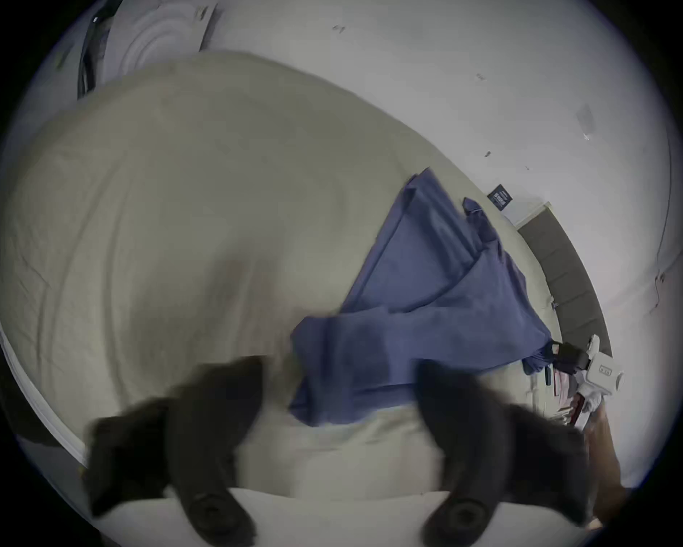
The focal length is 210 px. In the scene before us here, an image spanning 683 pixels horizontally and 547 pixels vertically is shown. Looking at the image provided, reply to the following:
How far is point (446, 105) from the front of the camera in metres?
0.691

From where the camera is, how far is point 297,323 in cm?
14.4

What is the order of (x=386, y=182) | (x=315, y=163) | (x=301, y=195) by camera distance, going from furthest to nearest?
(x=386, y=182) → (x=315, y=163) → (x=301, y=195)

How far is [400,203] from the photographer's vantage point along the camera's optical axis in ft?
0.960

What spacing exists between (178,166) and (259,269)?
0.143m

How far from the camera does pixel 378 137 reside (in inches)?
16.00

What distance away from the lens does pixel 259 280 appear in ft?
0.468

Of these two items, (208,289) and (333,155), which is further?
(333,155)

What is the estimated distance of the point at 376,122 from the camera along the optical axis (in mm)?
502

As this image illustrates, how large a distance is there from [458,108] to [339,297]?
1134 millimetres

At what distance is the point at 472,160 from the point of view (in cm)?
88.9

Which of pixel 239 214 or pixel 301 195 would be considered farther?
pixel 301 195

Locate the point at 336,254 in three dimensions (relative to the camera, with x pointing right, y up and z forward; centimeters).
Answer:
(-0.4, 1.7, 18.9)

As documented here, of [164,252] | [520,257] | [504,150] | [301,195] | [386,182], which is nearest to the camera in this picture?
[164,252]

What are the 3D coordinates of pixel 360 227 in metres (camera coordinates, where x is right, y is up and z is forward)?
(0.021, 0.051, 0.222)

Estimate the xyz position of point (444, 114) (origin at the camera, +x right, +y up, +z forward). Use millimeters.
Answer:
(510, 786, 732)

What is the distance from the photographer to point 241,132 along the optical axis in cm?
20.2

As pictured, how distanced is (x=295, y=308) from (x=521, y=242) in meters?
1.349

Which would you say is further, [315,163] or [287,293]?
[315,163]

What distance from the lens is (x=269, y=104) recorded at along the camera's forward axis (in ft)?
0.872

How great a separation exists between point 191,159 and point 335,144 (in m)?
0.214

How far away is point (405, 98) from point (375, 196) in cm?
89.1

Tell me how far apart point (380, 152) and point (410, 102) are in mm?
731
